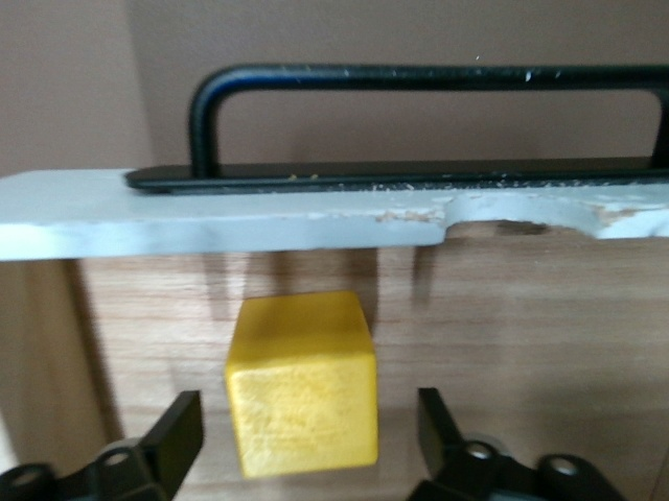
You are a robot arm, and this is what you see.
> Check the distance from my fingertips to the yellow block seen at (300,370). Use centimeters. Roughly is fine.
4 centimeters
